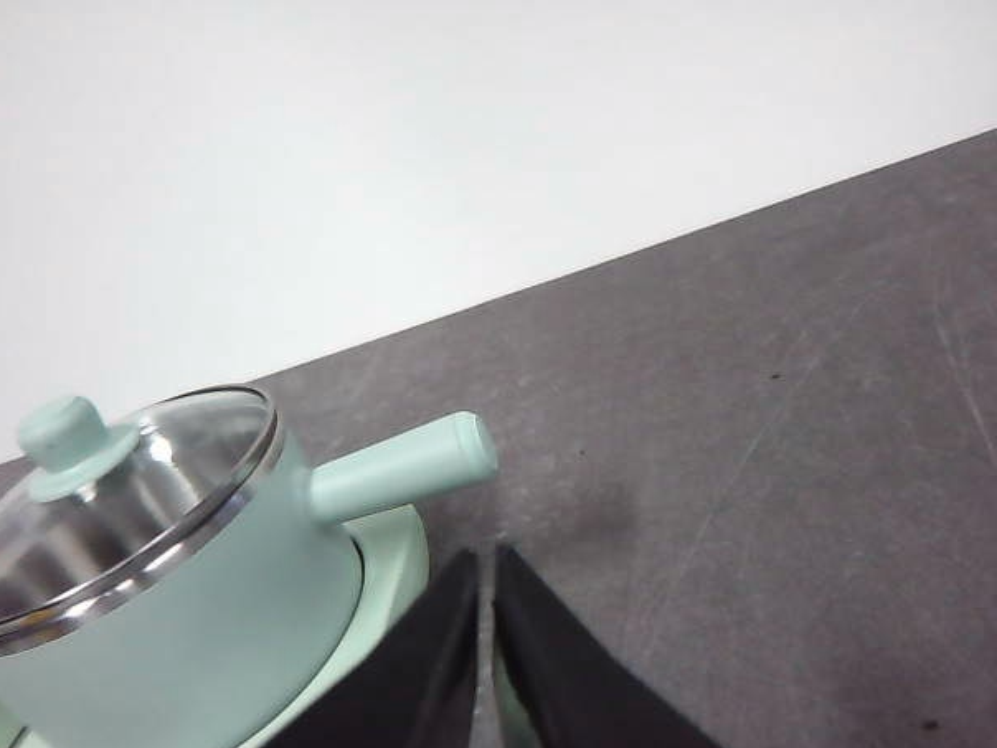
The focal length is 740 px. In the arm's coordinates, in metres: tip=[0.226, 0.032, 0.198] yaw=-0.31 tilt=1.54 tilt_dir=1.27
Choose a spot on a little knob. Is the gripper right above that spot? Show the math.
Little knob: at (60, 435)
Where the gripper would land: below the image
Offset right in the image ≈ -0.174 m
Offset up in the image ≈ 0.163 m
Image right, in the arm's axes = (cos(yaw), sin(yaw)) = (cos(-0.31), sin(-0.31)) = (0.952, -0.305)
Image up, in the arm's axes = (-sin(yaw), cos(yaw)) = (0.305, 0.952)
Move = offset right × image right + offset up × image up = -0.174 × (0.952, -0.305) + 0.163 × (0.305, 0.952) = (-0.116, 0.208) m
Goal = tip + move = (0.226, 0.032) + (-0.116, 0.208) = (0.110, 0.240) m
Length of the move = √((-0.116)² + 0.208²) = 0.238 m
Lined up (within 0.02 m)? 0.238 ≥ 0.02, so no
